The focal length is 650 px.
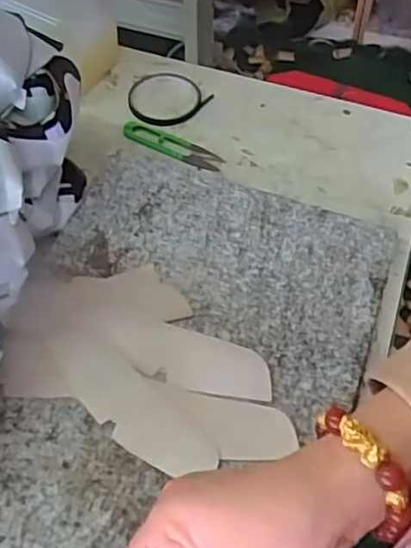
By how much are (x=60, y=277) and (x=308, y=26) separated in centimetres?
157.6

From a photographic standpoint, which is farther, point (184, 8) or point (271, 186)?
point (184, 8)

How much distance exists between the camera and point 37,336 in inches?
21.52

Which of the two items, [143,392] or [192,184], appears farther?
[192,184]

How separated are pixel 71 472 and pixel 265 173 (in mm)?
363

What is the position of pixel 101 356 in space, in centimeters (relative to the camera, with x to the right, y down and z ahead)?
(-8.5, 6.7, 53.9)

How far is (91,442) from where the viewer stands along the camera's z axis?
50.4 centimetres

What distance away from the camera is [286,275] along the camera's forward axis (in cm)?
59.1

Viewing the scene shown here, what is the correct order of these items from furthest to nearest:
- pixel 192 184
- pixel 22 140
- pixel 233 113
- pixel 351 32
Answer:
1. pixel 351 32
2. pixel 233 113
3. pixel 192 184
4. pixel 22 140

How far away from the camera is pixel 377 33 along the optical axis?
1888 millimetres

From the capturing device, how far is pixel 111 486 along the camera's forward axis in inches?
19.15

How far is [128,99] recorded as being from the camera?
0.752 metres

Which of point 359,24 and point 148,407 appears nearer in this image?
point 148,407

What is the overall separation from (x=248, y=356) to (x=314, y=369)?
55mm

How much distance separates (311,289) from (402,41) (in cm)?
155.3

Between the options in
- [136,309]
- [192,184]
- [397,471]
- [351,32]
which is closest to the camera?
[397,471]

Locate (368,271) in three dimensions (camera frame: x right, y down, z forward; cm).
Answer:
(14.8, -0.3, 59.3)

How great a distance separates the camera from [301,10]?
1861 mm

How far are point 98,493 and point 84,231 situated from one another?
24.3 cm

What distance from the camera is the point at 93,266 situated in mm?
594

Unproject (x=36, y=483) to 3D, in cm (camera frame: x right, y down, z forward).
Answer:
(-12.3, 15.1, 48.8)

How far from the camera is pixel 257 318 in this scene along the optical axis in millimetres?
566

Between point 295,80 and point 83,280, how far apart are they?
75.5 cm
